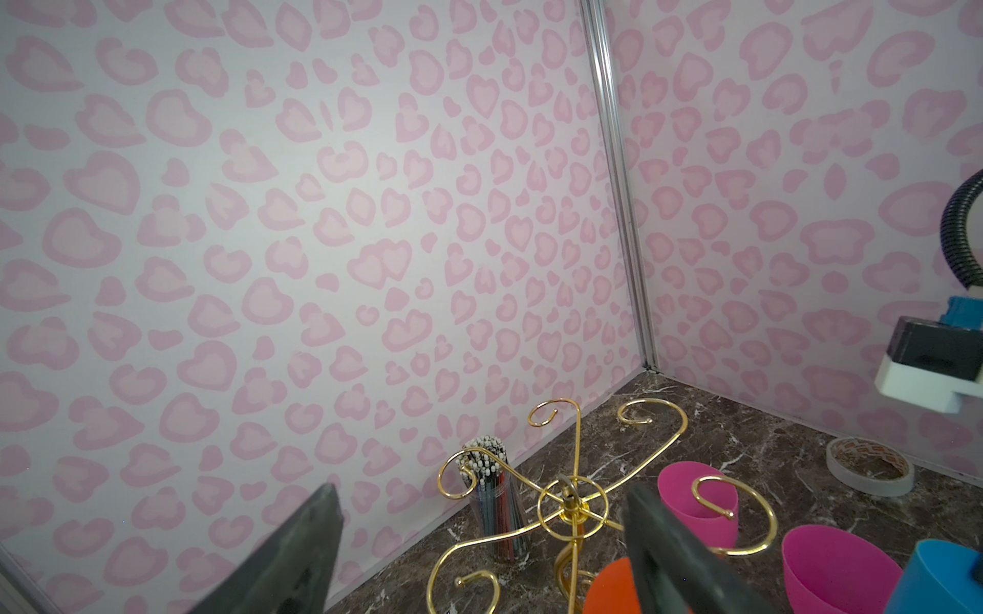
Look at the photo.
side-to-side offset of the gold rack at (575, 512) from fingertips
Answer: right: 3.1 inches
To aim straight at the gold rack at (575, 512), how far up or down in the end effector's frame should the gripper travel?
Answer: down: 6.8 inches
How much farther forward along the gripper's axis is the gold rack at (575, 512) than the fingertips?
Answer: roughly 4.5 inches
